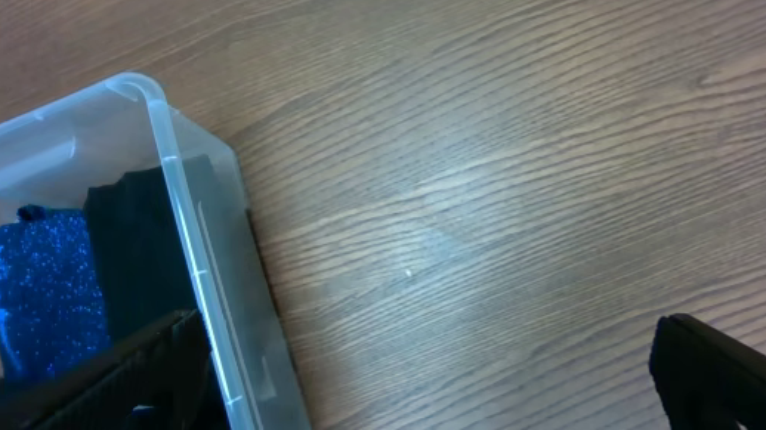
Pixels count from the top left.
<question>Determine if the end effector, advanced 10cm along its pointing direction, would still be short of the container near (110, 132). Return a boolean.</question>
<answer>true</answer>
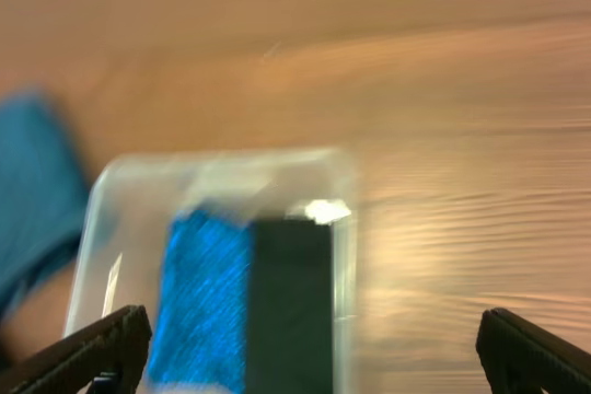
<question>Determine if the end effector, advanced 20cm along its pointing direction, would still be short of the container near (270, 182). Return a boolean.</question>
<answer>true</answer>
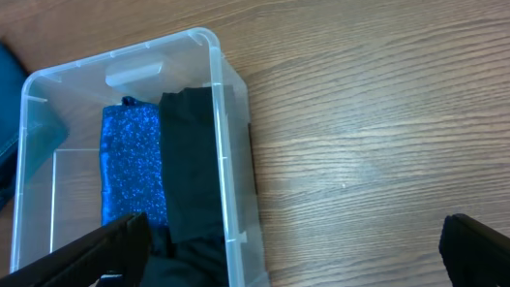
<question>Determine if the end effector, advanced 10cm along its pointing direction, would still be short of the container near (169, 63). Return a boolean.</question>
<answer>true</answer>
